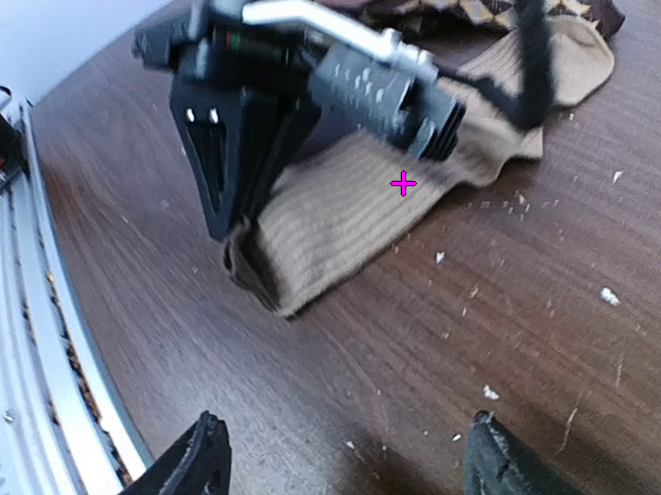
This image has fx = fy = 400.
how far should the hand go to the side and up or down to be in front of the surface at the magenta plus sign 1.2 inches to the right and 1.0 inches up
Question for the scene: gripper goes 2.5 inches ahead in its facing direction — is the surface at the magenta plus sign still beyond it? Yes
